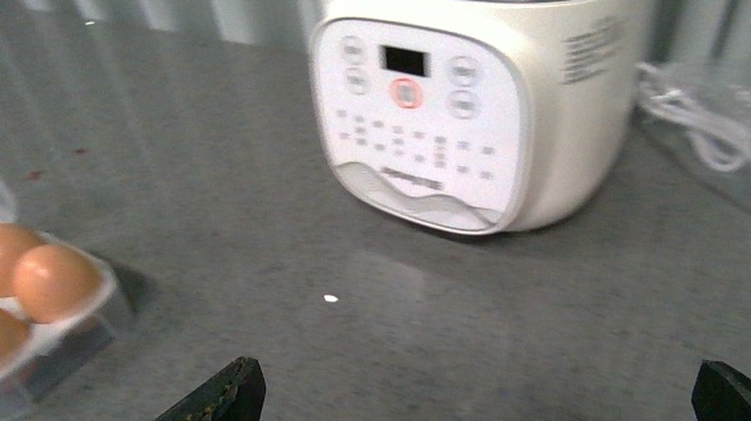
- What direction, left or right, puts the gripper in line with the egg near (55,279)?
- Left, I think.
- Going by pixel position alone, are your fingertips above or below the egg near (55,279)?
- In the image, the fingertips are below the egg near (55,279).
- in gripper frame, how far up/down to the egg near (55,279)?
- Move the gripper 8.8 cm down.
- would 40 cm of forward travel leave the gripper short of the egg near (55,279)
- no
